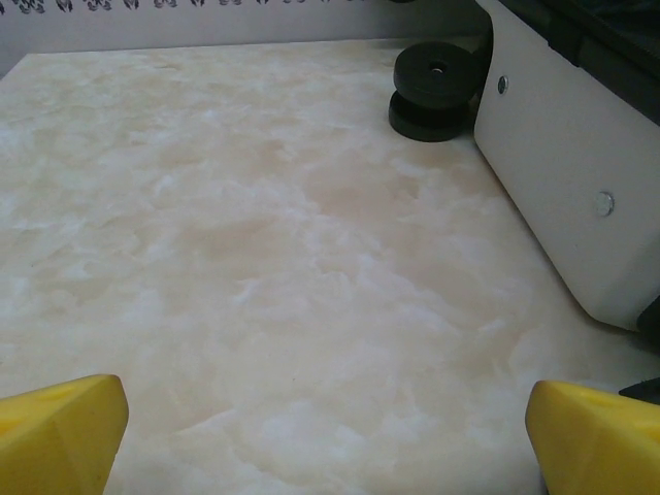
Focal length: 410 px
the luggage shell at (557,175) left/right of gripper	right
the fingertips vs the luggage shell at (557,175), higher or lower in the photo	lower
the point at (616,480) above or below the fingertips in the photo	below
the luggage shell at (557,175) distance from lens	18.8 centimetres
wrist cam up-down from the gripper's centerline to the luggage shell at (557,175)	up by 2.1 centimetres
